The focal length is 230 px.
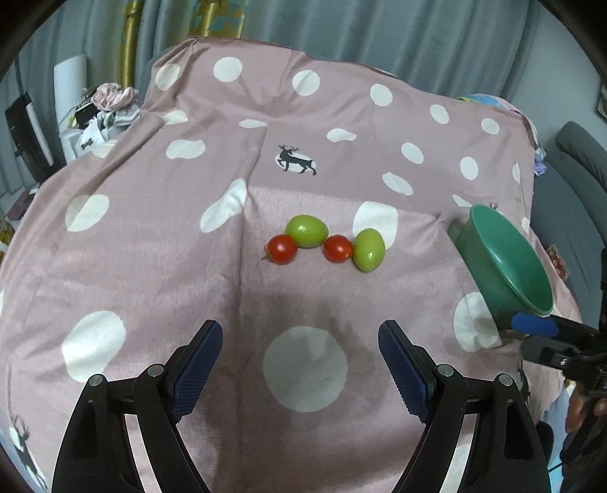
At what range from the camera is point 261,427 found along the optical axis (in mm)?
126

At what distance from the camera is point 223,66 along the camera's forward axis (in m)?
0.381

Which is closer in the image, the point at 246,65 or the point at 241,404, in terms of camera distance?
the point at 241,404

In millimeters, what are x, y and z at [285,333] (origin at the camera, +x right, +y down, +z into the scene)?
(-13, 60, 180)

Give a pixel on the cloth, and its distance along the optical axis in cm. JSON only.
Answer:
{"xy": [152, 266], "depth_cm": 18.6}

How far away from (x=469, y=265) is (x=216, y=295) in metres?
0.285

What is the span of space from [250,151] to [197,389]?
34.5cm

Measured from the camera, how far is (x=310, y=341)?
7.10 inches

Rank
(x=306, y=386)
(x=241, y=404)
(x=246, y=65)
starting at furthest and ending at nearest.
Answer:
(x=246, y=65) > (x=306, y=386) > (x=241, y=404)

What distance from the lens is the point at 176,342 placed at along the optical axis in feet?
0.419

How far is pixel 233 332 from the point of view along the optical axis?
15.1 cm

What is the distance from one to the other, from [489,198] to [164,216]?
770 millimetres

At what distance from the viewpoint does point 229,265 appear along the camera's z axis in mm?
175

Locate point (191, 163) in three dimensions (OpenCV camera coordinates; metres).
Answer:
(-0.164, -0.142, 0.298)

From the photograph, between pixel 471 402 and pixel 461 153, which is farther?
pixel 461 153

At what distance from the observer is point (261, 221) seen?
24.2 cm

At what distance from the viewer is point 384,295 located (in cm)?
22.8

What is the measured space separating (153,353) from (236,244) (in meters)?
0.110
